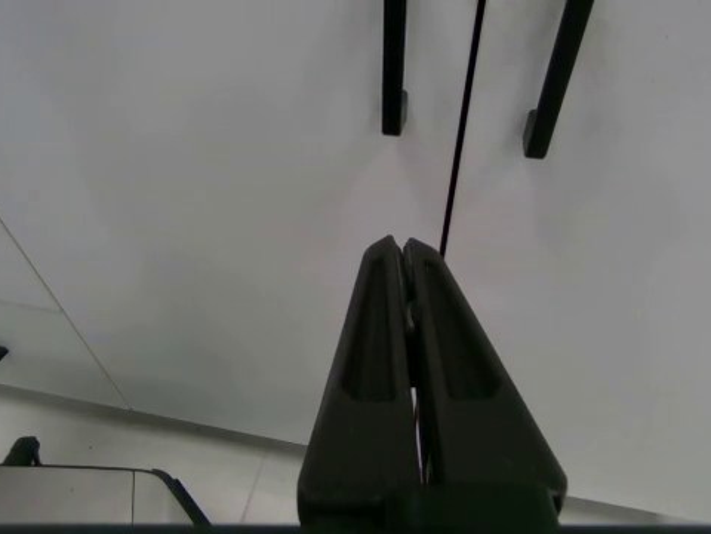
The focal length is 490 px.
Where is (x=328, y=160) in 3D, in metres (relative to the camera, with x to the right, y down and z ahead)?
(-0.017, -0.066, 0.301)

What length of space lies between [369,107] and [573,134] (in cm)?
11.0

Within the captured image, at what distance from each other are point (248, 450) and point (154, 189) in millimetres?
502

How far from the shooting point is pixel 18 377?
675 millimetres

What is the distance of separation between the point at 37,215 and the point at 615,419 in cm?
53.4

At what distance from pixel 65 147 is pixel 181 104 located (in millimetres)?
106

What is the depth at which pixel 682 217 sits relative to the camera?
0.902ft

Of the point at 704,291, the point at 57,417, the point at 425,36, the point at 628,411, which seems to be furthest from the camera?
the point at 57,417

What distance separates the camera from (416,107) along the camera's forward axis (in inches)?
10.25

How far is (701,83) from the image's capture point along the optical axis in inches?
8.86

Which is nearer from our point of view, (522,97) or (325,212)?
(522,97)

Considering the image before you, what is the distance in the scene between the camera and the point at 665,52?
21.8cm

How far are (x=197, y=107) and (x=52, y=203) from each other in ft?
0.584

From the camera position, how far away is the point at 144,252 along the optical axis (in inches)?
15.99

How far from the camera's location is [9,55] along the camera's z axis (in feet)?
0.943

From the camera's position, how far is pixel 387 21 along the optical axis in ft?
0.672

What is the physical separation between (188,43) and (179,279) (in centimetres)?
22.0

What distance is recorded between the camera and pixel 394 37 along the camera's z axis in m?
0.209

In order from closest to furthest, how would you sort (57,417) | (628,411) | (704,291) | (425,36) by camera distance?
(425,36) → (704,291) → (628,411) → (57,417)

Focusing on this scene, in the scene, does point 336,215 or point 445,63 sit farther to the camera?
point 336,215

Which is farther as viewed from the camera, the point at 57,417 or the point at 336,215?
the point at 57,417

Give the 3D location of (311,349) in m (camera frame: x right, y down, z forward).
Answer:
(-0.042, 0.081, 0.471)

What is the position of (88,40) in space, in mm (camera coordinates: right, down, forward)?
(-149, -126, 269)
